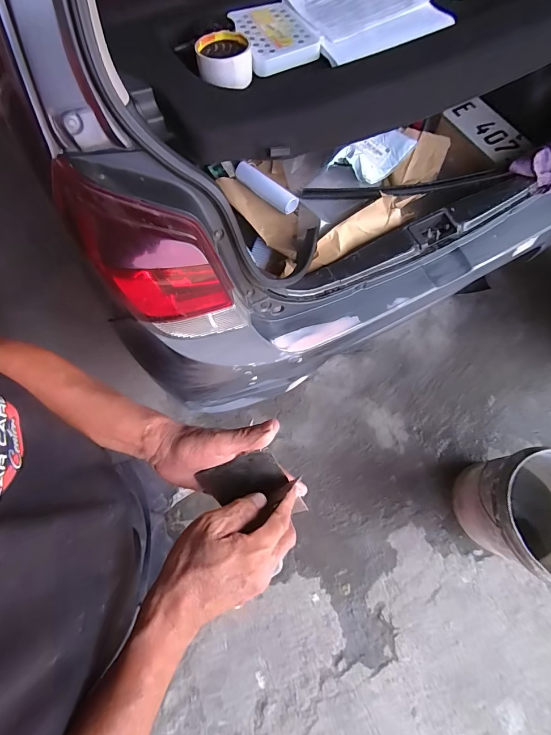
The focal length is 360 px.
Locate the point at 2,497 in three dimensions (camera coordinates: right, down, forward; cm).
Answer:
(-18.2, 8.3, 24.1)

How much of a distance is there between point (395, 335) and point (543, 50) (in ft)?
3.411

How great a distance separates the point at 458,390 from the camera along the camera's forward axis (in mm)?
1449

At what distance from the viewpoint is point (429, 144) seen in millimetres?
1006

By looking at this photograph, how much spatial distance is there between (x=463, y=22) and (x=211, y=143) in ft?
1.432

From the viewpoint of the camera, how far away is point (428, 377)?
145.9 centimetres

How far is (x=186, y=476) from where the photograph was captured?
39.4 centimetres

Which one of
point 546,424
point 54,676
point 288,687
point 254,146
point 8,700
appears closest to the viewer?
point 8,700

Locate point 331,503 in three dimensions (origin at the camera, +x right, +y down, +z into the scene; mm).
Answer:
(184, 445, 1322)

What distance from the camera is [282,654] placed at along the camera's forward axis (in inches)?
47.58

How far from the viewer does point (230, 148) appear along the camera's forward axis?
48.9cm

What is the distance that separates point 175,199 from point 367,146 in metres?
0.777

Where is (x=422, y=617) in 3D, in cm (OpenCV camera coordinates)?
(44.0, 74.5, 125.5)

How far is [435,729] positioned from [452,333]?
48.33 inches

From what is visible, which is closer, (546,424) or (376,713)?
(376,713)

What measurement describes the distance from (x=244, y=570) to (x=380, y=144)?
3.674ft

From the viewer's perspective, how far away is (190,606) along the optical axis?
315 millimetres

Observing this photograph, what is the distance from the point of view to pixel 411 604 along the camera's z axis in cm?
126.0

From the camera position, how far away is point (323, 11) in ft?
1.766

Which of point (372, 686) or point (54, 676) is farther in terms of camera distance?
point (372, 686)

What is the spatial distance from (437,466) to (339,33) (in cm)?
129.8

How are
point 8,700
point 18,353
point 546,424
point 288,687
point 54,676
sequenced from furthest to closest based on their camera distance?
point 546,424, point 288,687, point 18,353, point 54,676, point 8,700
